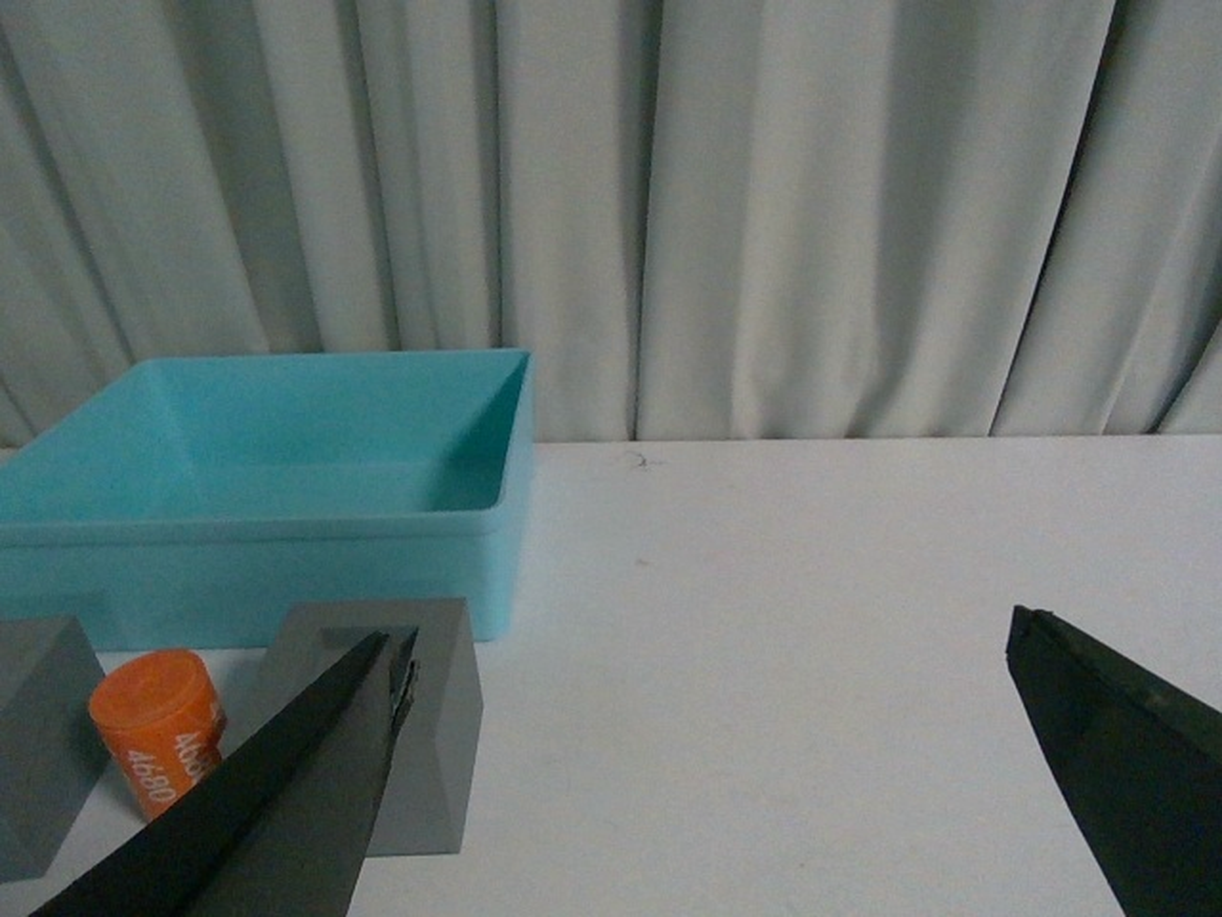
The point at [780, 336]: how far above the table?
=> Its height is 100 mm.
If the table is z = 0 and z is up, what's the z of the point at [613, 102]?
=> It's 286 mm up.
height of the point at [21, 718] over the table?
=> Its height is 71 mm.
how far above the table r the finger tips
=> I'd estimate 271 mm.
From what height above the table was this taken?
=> It's 342 mm up.
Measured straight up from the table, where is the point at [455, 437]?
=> It's 29 mm up.
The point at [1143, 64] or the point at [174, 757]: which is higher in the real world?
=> The point at [1143, 64] is higher.
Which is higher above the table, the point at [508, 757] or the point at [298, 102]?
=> It's the point at [298, 102].
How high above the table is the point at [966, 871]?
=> It's 0 mm up.
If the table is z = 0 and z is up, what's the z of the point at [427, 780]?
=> Its height is 59 mm.
